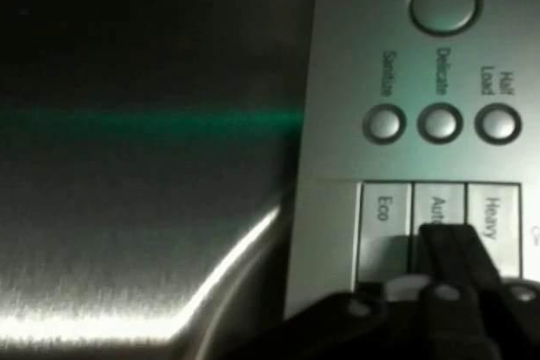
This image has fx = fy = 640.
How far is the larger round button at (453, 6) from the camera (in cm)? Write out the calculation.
Physical size ≈ 2.1 cm
Endpoints: (410, 6), (477, 6)
Apparent size = 477 - 410 = 67 px
Depth = focal length · physical size / apparent size = 640 · 2.1 / 67 = 20.1 cm
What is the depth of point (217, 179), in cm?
20.6
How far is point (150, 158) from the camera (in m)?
0.210
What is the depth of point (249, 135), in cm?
20.9
